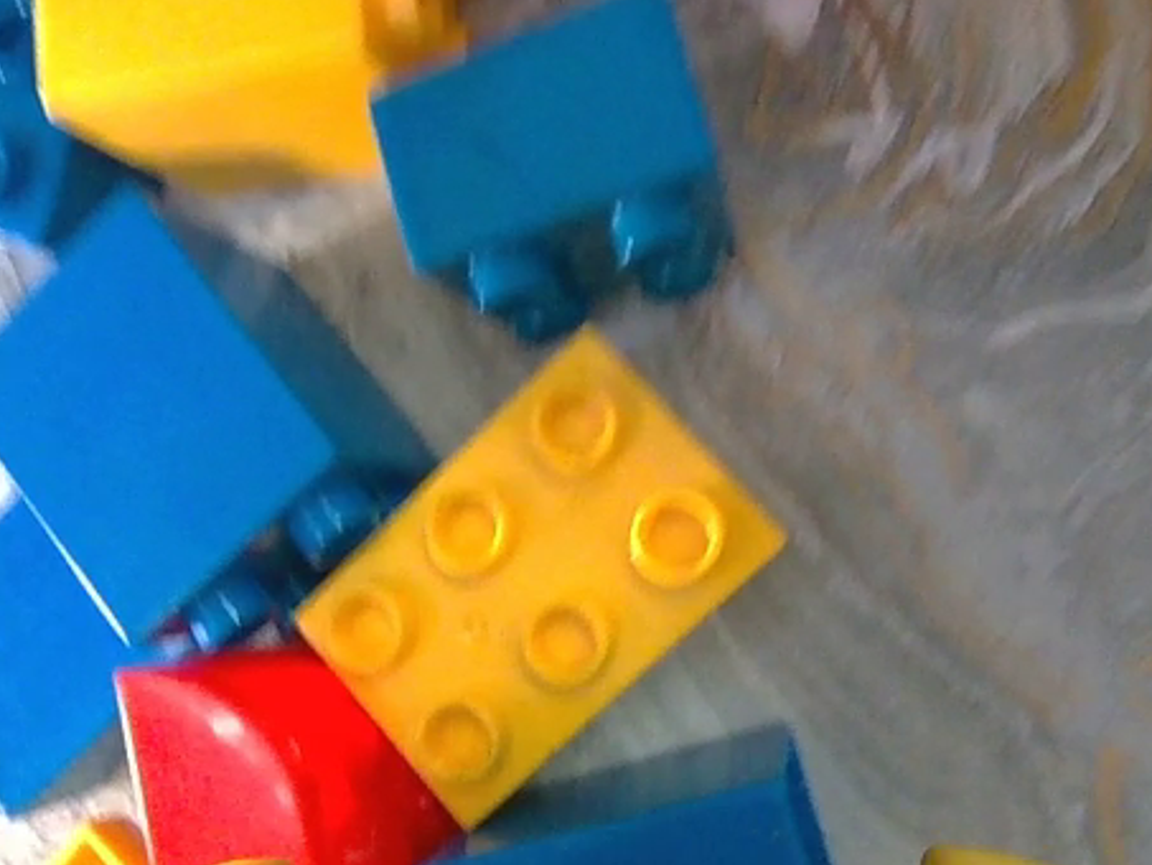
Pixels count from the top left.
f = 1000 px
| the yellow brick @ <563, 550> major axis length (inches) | 1.8 |
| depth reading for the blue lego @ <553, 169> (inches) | 3.8 |
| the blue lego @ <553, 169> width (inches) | 1.2 |
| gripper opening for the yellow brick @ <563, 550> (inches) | 1.2 |
